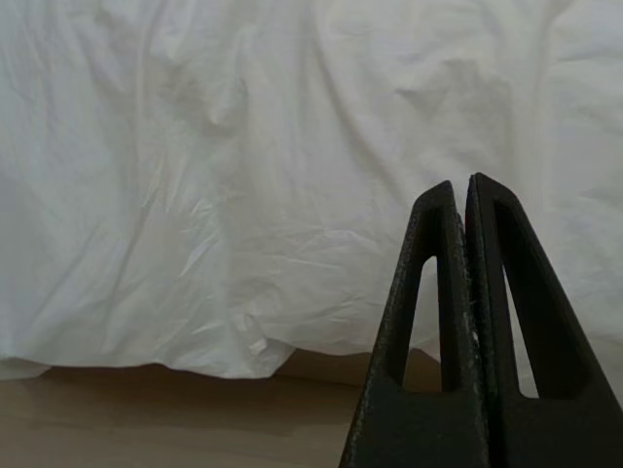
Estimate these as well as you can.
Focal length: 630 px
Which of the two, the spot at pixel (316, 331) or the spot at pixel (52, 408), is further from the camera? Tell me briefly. The spot at pixel (52, 408) sits farther back.
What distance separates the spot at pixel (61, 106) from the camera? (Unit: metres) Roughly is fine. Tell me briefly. 0.63 meters from the camera.
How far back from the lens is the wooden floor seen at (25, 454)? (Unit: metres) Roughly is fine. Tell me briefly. Estimated at 0.93 meters.
